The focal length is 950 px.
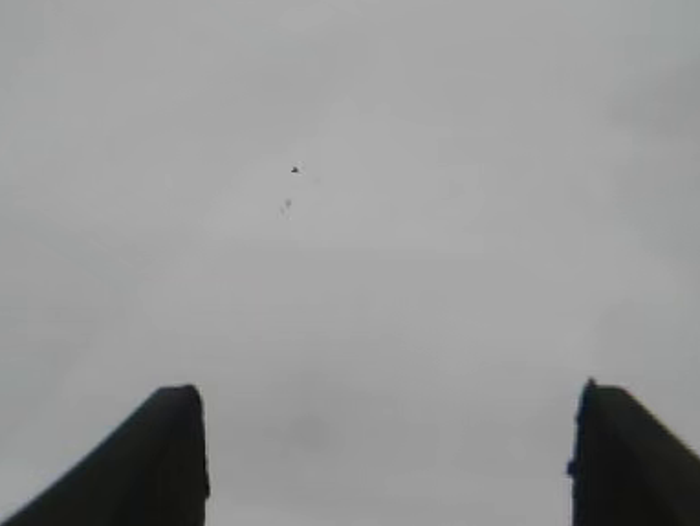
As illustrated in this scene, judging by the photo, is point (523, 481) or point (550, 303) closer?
point (523, 481)

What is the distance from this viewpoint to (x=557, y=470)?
0.356m

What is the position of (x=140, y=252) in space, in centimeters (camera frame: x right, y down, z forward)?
(-9.4, -0.5, 42.8)

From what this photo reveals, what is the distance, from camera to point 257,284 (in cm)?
41.4

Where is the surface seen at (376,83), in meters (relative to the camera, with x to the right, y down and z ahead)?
(0.014, -0.092, 0.482)

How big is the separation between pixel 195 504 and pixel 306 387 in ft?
0.872

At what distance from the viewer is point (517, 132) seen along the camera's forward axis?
457 millimetres

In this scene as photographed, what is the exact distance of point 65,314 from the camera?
0.411m

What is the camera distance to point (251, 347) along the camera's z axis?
0.396m

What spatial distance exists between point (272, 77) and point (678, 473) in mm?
415

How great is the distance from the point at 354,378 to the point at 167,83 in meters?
0.197

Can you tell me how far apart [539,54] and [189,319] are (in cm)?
22.9

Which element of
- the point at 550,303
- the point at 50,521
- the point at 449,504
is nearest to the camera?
the point at 50,521

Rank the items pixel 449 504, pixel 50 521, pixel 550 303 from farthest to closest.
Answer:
pixel 550 303, pixel 449 504, pixel 50 521

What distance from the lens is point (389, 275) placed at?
1.350 ft

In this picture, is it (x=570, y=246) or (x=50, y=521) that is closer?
(x=50, y=521)

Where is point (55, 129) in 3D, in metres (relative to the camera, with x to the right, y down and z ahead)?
(-0.144, -0.066, 0.471)

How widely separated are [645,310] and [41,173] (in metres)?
0.284

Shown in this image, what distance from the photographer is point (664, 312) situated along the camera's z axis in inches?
15.45

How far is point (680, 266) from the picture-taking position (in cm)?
40.6

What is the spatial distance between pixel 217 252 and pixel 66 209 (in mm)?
76

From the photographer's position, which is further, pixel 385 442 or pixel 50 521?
pixel 385 442

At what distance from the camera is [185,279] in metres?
0.418
